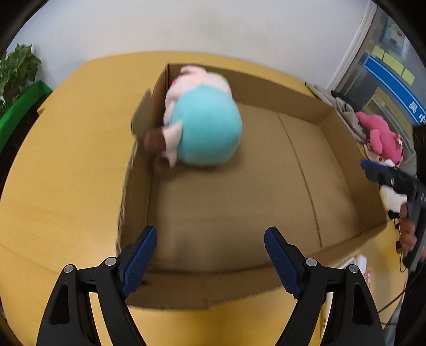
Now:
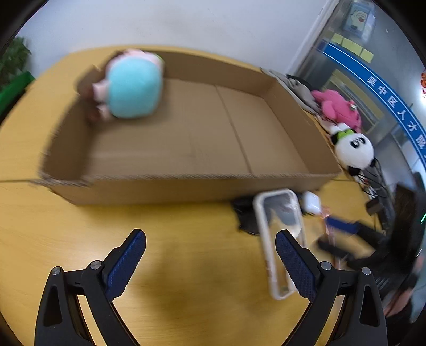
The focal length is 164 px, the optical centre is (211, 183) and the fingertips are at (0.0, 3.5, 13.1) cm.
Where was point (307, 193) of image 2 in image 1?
[359, 256]
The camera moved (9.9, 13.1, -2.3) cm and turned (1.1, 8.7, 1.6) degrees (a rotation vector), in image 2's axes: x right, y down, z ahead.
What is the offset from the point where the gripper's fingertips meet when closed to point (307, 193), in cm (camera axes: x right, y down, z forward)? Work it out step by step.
In image 1: (359, 256)
Lens distortion: too large to triangulate
Depth by eye: about 26.6 cm
Right of the camera: about 17.9 cm
Down from the camera: about 1.9 cm
From the fingertips = (right, down, depth) - fingertips = (17.9, 1.9, 26.6) - (0.0, 3.5, 13.1) = (17.9, -1.6, 13.5) cm
If I closed now, would that point be between the fingertips? no
